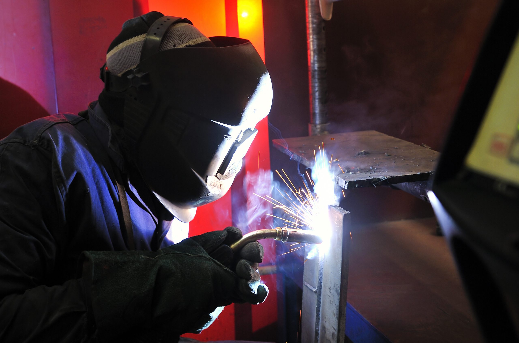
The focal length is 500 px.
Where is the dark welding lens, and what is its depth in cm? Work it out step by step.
Pixel: (237, 149)
Edges: (218, 173), (255, 129)
Apparent size = √((255 - 218)² + (173 - 129)²) = 57 px
True size ≈ 9.7 cm
Depth = focal length × true size / apparent size = 500 × 9.7 / 57 = 85.1 cm
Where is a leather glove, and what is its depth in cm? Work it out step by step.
Pixel: (237, 262)
Edges: (213, 232), (266, 297)
Apparent size = √((266 - 213)² + (297 - 232)²) = 84 px
True size ≈ 14.9 cm
Depth = focal length × true size / apparent size = 500 × 14.9 / 84 = 88.7 cm
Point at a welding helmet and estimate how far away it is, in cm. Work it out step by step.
Pixel: (191, 116)
Edges: (177, 217), (191, 24)
Apparent size = √((191 - 177)² + (217 - 24)²) = 194 px
True size ≈ 30.7 cm
Depth = focal length × true size / apparent size = 500 × 30.7 / 194 = 79.1 cm
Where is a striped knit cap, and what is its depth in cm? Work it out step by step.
Pixel: (135, 40)
Edges: (106, 53), (197, 30)
Apparent size = √((197 - 106)² + (53 - 30)²) = 94 px
True size ≈ 15.1 cm
Depth = focal length × true size / apparent size = 500 × 15.1 / 94 = 80.3 cm
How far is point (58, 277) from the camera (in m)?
0.781
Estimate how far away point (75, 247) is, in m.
0.778
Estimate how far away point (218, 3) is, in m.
1.262
